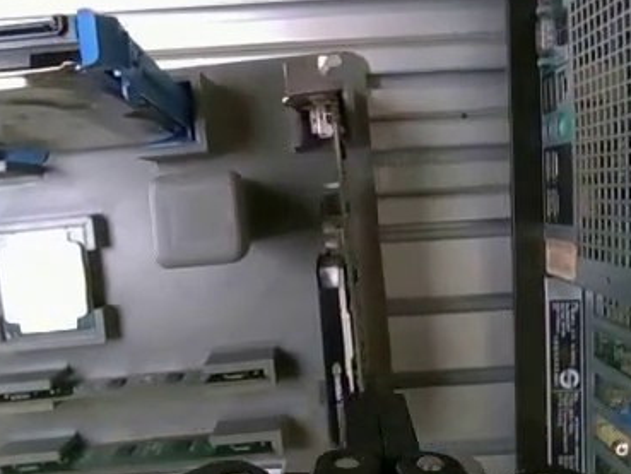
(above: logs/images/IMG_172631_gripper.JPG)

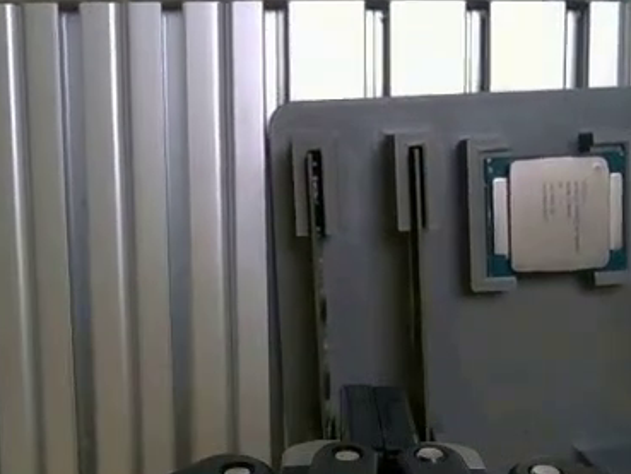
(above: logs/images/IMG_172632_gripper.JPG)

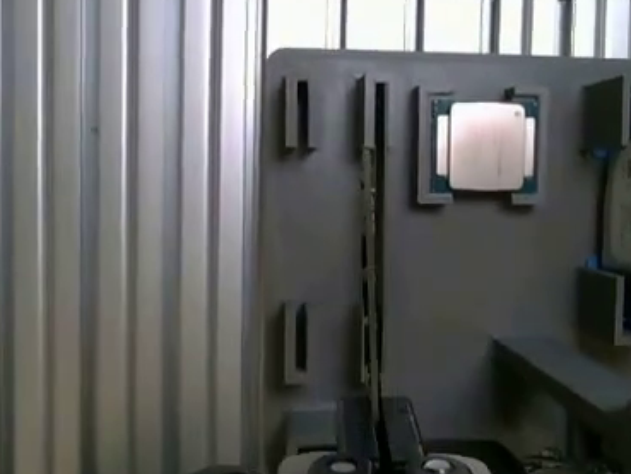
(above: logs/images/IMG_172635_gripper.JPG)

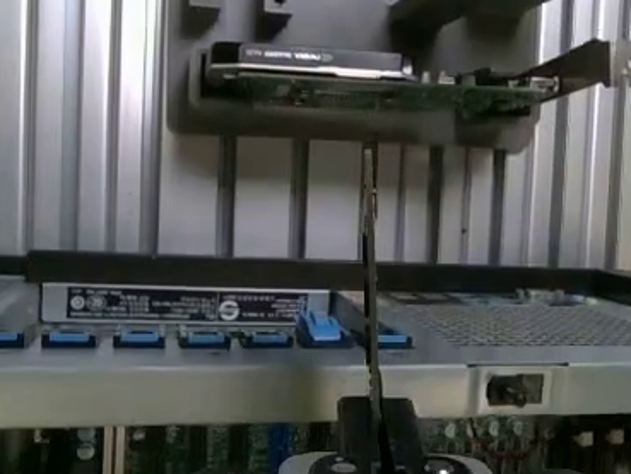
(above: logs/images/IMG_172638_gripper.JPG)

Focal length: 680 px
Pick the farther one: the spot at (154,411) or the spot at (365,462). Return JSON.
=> {"value": "spot at (154,411)"}
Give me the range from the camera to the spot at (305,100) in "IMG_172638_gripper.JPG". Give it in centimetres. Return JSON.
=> {"value_cm": 32.4}
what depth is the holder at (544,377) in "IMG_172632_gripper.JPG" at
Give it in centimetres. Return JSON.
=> {"value_cm": 26.9}
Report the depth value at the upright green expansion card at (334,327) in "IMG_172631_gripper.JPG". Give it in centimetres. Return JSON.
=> {"value_cm": 27.8}
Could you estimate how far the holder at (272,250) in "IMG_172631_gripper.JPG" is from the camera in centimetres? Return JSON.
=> {"value_cm": 35.0}
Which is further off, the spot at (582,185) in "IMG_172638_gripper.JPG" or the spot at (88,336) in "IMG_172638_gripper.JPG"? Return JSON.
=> {"value": "spot at (582,185) in \"IMG_172638_gripper.JPG\""}
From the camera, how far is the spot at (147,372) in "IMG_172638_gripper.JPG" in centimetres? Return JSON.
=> {"value_cm": 18.8}
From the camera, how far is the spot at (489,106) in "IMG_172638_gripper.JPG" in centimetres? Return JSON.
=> {"value_cm": 33.9}
